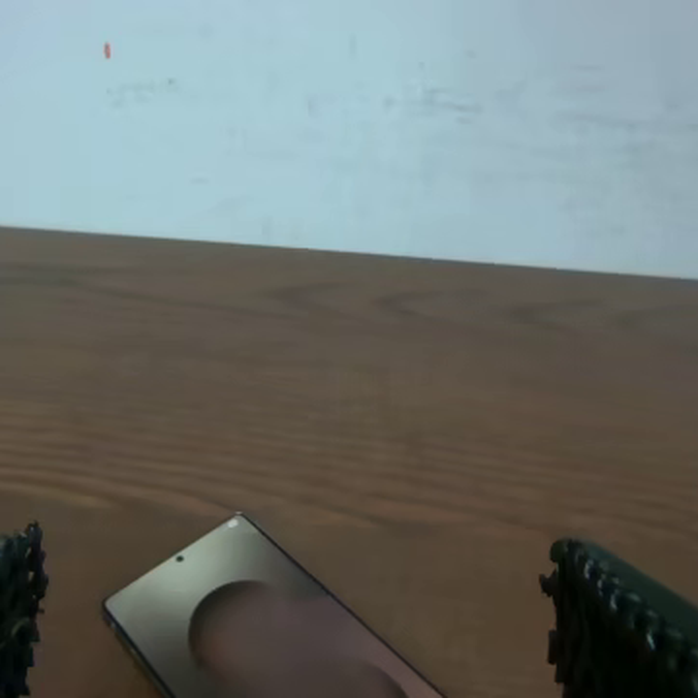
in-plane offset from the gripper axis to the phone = Left by 3 centimeters, down by 14 centimeters
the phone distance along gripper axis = 11 centimeters
